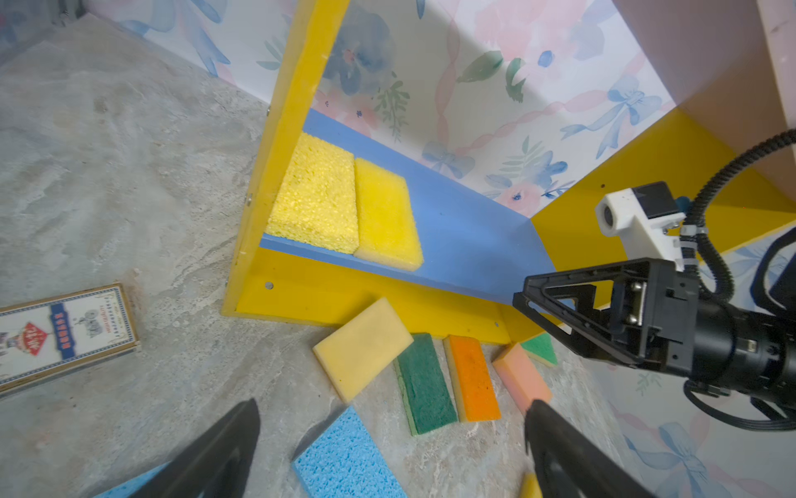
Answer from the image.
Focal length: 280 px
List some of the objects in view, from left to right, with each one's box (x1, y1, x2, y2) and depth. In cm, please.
- yellow and blue shelf: [222, 0, 796, 344]; 38.2 cm
- yellow sponge: [265, 133, 359, 254]; 24.1 cm
- blue sponge: [292, 407, 406, 498]; 28.2 cm
- yellow object: [313, 298, 413, 403]; 33.3 cm
- yellow sponge: [354, 158, 423, 271]; 26.7 cm
- dark green sponge: [394, 334, 458, 436]; 36.4 cm
- orange sponge: [444, 336, 501, 422]; 41.6 cm
- pink sponge: [493, 343, 553, 413]; 48.0 cm

